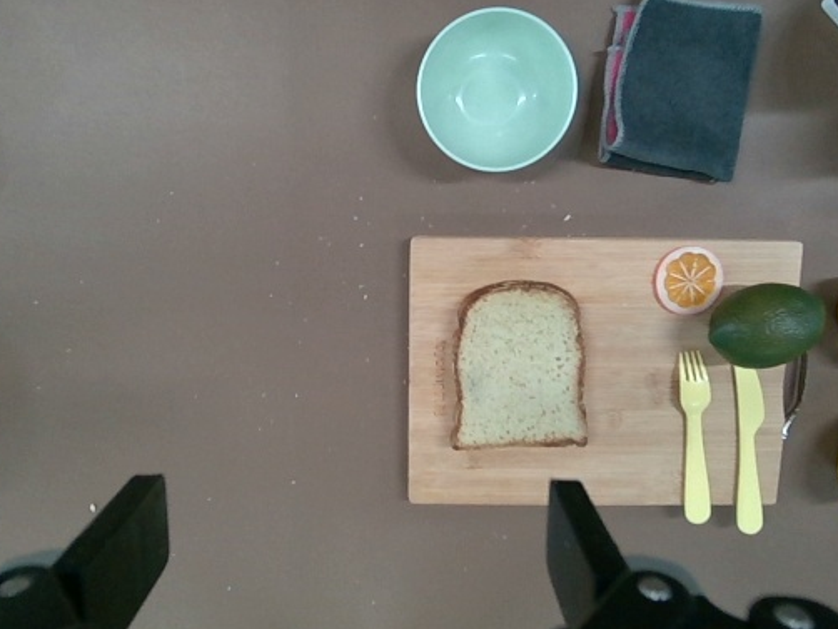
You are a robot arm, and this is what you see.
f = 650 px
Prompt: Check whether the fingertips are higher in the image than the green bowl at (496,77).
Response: no

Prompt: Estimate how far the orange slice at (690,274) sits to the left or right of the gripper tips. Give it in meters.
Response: right by 0.249 meters

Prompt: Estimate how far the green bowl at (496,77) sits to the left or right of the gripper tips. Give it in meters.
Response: right by 0.086 meters

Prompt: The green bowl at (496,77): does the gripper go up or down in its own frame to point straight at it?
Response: up

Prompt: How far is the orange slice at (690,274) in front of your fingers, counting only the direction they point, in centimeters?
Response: 37.0 centimeters

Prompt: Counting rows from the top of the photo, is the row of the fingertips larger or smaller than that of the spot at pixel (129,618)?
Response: smaller

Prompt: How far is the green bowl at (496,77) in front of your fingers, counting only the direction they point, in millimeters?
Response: 368 millimeters

